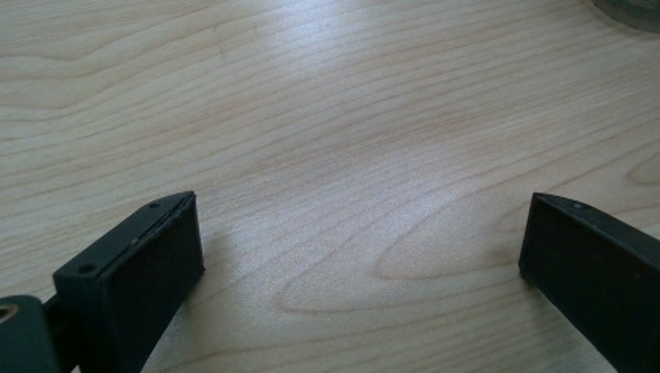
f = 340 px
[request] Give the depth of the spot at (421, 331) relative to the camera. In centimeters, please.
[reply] The spot at (421, 331) lies at roughly 8.9 cm from the camera.
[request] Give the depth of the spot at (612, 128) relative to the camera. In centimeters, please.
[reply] The spot at (612, 128) lies at roughly 11.8 cm from the camera.
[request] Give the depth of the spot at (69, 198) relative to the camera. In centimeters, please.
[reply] The spot at (69, 198) lies at roughly 10.6 cm from the camera.
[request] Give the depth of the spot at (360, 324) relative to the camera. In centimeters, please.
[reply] The spot at (360, 324) lies at roughly 9.0 cm from the camera.
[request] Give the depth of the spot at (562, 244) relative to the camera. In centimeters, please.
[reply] The spot at (562, 244) lies at roughly 7.1 cm from the camera.
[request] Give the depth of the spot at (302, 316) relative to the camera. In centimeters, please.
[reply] The spot at (302, 316) lies at roughly 9.1 cm from the camera.
